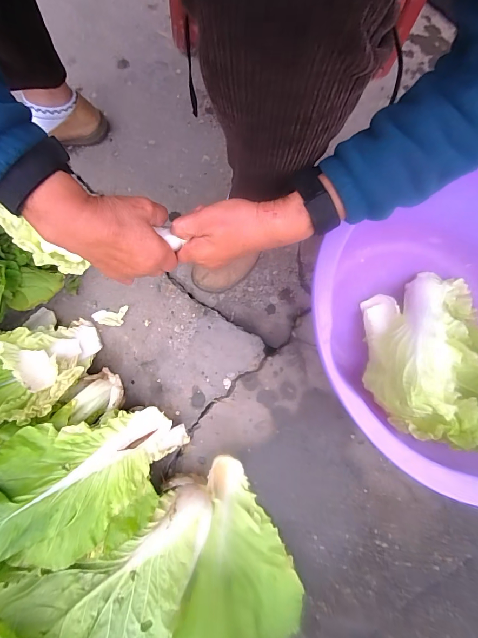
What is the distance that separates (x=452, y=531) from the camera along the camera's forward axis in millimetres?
577

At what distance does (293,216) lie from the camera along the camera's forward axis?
12.19 inches

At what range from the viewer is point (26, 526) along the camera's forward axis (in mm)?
384

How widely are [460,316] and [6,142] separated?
2.116ft

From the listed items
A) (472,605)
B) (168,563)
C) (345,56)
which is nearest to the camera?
(345,56)

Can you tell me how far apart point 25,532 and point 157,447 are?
0.565 feet

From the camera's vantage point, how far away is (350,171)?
0.290 meters

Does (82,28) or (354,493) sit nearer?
(354,493)

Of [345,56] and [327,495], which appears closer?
[345,56]

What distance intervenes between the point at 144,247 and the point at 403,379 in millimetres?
380

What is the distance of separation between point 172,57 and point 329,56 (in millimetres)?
607

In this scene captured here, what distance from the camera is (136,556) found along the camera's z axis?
1.427ft

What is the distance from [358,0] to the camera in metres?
0.164

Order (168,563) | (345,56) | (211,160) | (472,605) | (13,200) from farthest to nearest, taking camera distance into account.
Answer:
1. (472,605)
2. (211,160)
3. (168,563)
4. (13,200)
5. (345,56)

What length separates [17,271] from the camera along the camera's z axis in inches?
18.95

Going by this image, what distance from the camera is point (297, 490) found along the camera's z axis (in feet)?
1.811

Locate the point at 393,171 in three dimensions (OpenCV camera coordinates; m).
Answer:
(0.124, -0.122, 0.286)

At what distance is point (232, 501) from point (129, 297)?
35.8 centimetres

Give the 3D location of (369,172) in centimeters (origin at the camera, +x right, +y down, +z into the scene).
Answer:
(10.5, -12.2, 28.6)

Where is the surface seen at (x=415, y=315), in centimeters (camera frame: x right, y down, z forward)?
(25.2, -0.8, 52.6)

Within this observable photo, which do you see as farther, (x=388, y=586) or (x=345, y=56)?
(x=388, y=586)

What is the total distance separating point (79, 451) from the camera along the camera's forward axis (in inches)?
16.35

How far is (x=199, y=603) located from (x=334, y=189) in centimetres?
55.3
